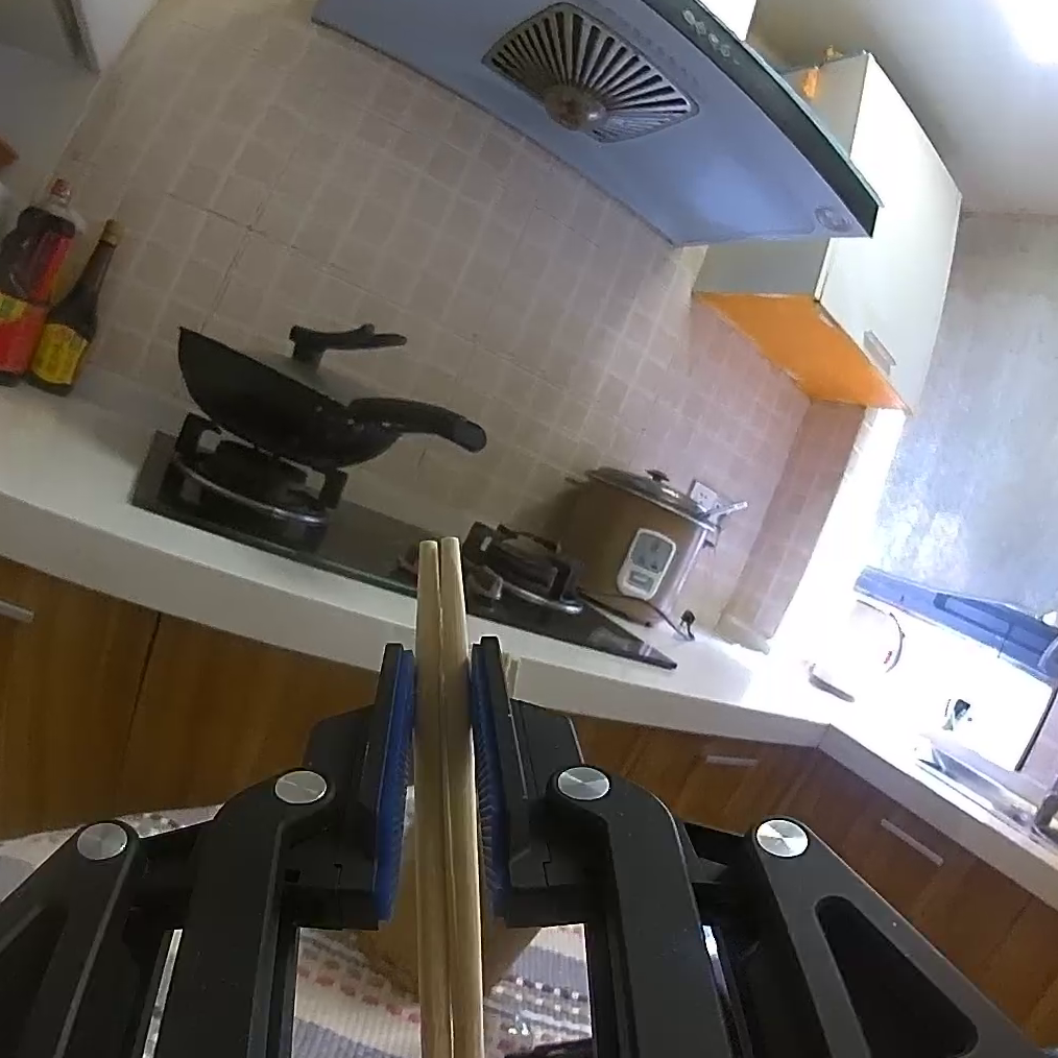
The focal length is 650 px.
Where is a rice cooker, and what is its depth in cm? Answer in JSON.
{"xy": [633, 536], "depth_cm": 110.5}
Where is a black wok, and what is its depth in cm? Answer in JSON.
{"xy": [291, 410], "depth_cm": 67.6}
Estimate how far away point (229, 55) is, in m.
0.850
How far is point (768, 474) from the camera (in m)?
1.561
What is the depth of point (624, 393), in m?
1.316
